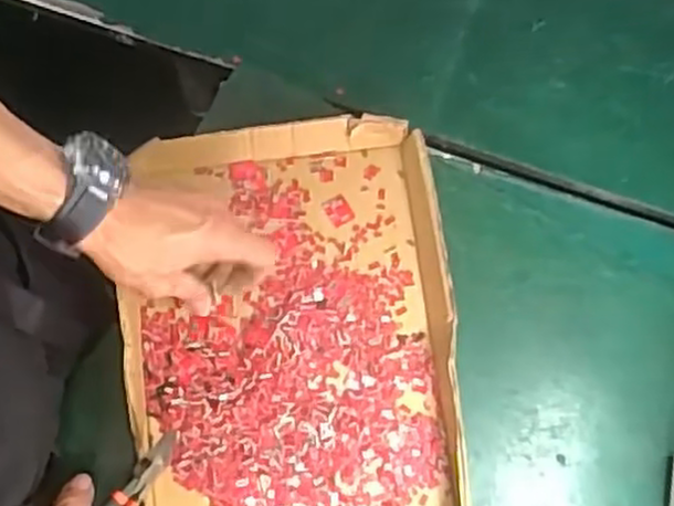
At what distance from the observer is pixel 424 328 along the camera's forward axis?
62.2cm

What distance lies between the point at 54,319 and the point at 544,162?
0.399 meters

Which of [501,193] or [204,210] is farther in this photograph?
[501,193]

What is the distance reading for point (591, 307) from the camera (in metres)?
0.630

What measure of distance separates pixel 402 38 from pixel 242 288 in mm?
251

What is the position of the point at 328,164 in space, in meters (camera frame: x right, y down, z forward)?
(-0.007, -0.070, 0.649)

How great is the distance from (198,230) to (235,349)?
0.125m

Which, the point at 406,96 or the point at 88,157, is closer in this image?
the point at 88,157

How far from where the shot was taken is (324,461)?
0.592 metres

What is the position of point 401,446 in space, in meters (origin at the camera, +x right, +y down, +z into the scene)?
(0.047, 0.141, 0.598)

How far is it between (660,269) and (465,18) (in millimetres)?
254

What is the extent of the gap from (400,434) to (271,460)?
0.096 meters

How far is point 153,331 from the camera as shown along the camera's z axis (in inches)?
24.03

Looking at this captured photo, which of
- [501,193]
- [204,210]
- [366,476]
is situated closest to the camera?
[204,210]

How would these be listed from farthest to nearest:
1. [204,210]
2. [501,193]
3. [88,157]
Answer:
[501,193]
[204,210]
[88,157]

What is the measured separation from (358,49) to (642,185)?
250 mm

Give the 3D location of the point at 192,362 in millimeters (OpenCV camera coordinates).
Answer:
(-108, 83, 606)

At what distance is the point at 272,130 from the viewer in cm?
63.2

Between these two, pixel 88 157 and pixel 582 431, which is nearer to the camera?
pixel 88 157

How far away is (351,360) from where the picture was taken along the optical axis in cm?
61.3

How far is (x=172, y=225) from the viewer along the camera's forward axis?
1.679ft

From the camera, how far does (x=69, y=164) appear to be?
47.4 centimetres

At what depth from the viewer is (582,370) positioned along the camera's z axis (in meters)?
0.621
